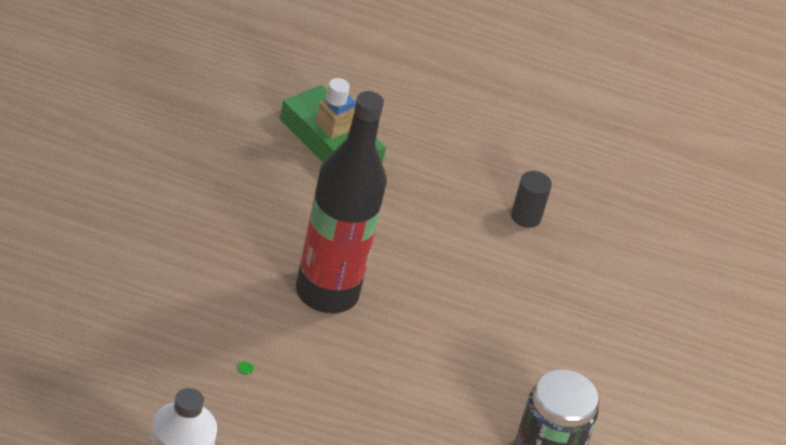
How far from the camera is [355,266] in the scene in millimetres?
2850

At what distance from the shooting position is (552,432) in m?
2.72

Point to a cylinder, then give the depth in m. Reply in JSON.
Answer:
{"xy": [531, 198], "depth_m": 3.020}

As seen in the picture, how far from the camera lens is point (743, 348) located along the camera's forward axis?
2973 mm

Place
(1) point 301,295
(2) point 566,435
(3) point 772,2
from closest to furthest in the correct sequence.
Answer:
(2) point 566,435 < (1) point 301,295 < (3) point 772,2

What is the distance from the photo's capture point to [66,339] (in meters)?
2.80

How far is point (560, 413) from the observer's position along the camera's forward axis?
2705 millimetres

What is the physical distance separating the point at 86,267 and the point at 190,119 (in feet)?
0.95

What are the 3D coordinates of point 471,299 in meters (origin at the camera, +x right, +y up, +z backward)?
(0.092, -0.091, -2.951)

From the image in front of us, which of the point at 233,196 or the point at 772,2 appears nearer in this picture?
the point at 233,196

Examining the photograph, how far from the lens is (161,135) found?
3.06 metres

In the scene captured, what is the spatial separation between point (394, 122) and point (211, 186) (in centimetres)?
27.1

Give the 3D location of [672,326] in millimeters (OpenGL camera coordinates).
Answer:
(331, -124, -2977)

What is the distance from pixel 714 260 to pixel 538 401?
1.478 ft

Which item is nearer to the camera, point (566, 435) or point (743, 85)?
point (566, 435)

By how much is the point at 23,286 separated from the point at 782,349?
2.939ft

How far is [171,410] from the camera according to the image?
2594mm

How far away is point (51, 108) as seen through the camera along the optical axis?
3.06 meters

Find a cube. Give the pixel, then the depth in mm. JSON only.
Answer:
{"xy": [334, 120], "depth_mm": 3038}
